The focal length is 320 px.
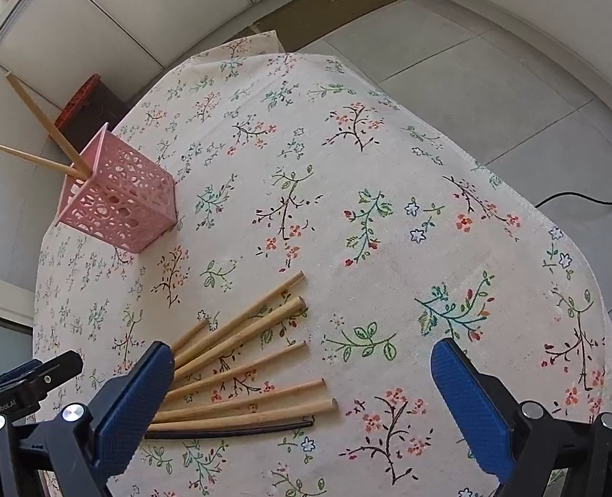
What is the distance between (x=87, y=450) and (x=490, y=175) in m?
0.261

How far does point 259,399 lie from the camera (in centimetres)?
18.9

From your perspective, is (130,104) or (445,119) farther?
(130,104)

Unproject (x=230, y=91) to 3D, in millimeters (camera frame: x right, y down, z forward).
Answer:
(-91, -191, 349)

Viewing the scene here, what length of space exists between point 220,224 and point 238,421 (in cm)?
15.7

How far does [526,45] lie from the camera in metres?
0.477

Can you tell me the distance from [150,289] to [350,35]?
0.794 m

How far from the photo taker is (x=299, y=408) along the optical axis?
0.572ft

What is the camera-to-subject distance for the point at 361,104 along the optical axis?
24.7 cm

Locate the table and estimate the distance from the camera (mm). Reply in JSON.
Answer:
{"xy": [413, 172], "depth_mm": 201}

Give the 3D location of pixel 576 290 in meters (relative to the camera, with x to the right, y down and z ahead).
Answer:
(0.163, 0.024, 0.141)

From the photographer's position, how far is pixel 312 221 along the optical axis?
22.4cm

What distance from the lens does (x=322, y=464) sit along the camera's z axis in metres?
0.158

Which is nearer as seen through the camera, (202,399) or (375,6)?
(202,399)

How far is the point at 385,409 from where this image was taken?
0.157m

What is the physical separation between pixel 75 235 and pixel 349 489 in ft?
1.638

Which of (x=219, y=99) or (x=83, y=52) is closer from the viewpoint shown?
(x=219, y=99)

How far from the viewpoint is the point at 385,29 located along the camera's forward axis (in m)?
0.669
